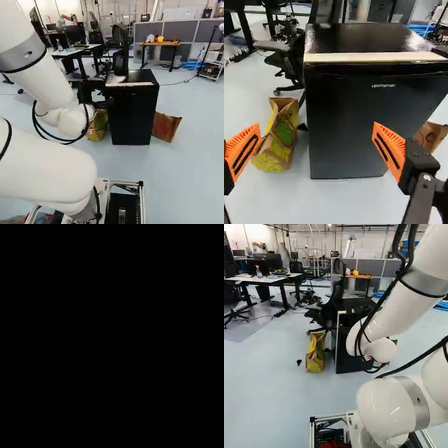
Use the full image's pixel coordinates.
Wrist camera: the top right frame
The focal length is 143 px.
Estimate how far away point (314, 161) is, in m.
0.733
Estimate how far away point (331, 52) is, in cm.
43.7
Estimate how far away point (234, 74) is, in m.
1.833
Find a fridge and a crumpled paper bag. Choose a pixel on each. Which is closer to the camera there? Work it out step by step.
Fridge: at (354, 110), depth: about 48.6 cm
Crumpled paper bag: at (280, 140), depth: about 90.6 cm
Compare the depths: 48.6 < 90.6
Closer to the camera: fridge
